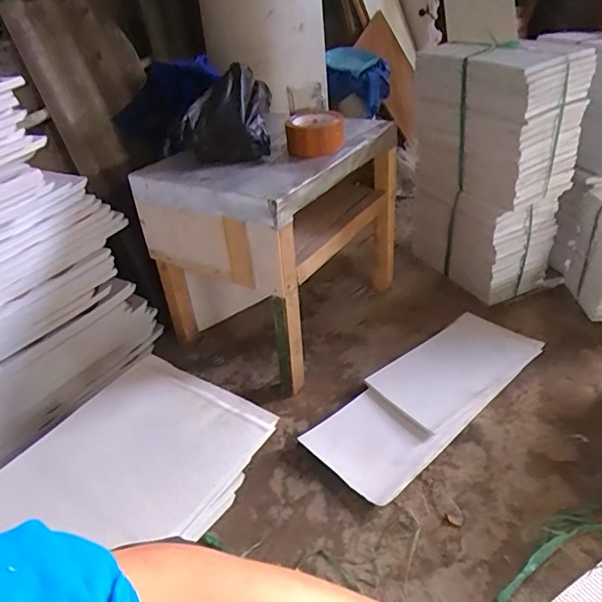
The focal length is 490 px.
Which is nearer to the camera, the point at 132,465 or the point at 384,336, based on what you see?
the point at 132,465

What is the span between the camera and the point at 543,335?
3.197 feet

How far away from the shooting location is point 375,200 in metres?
1.002

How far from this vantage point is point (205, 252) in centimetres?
87.1

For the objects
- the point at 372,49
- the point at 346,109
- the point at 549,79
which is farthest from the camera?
the point at 372,49

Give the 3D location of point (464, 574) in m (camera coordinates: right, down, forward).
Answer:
(0.208, 0.349, 0.629)

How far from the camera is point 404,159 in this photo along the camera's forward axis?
1.511 metres

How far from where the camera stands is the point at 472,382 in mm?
852

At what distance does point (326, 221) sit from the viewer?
37.56 inches

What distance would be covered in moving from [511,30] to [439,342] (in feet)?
3.714

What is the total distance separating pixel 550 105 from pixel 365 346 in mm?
552

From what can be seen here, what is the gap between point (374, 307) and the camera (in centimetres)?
110.6

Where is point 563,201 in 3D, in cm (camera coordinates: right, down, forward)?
(54.8, -20.7, 102.9)

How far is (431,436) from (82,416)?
545 mm

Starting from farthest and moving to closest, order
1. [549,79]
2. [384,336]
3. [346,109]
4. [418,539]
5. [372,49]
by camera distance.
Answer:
[372,49], [346,109], [384,336], [549,79], [418,539]

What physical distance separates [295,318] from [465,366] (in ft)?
1.058

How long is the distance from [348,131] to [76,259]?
21.81 inches

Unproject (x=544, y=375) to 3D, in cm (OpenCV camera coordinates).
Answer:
(43.4, 13.3, 87.8)

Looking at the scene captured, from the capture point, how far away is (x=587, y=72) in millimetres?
855

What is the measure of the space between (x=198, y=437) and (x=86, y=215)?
0.473 meters

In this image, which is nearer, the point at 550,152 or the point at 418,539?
the point at 418,539

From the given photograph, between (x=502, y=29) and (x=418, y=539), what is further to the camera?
(x=502, y=29)

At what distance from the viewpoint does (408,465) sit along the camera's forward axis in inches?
29.16
